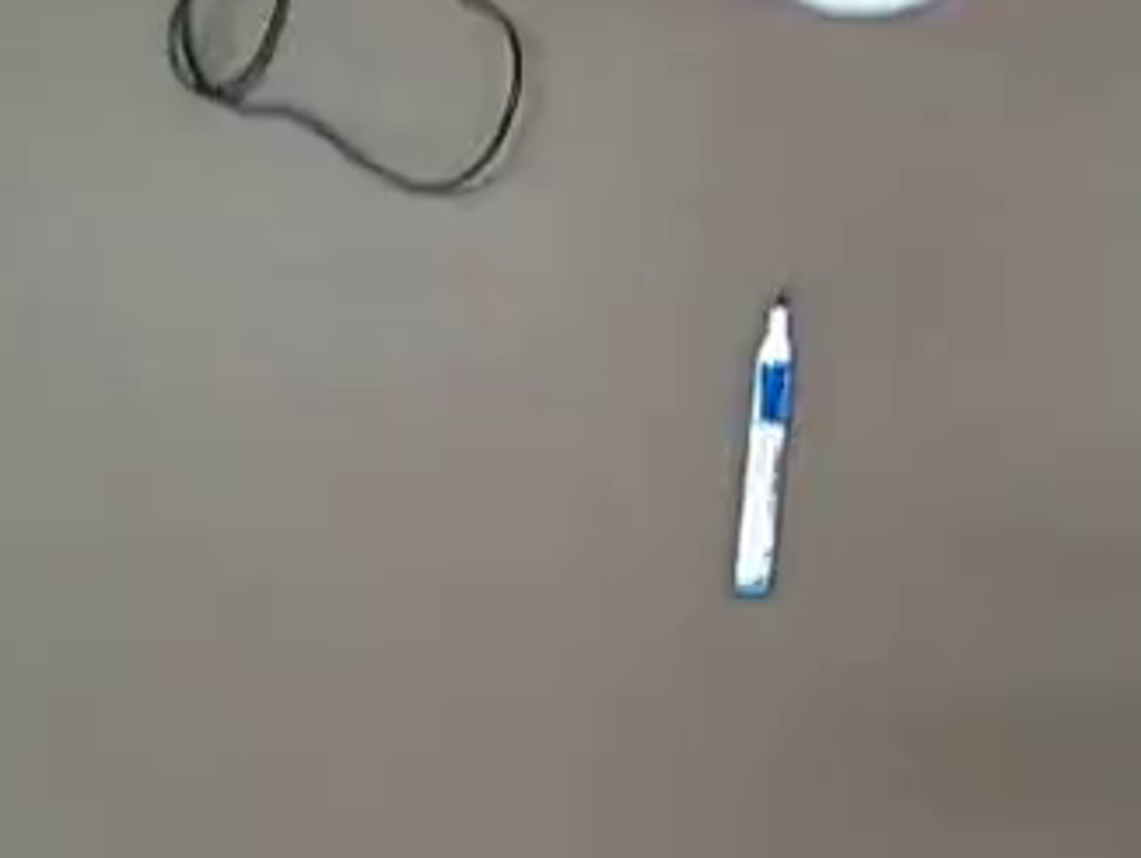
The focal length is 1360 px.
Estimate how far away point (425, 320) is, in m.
0.63
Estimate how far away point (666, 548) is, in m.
0.63
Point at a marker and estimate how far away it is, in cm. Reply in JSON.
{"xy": [775, 358], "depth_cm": 61.4}
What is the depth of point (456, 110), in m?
0.62
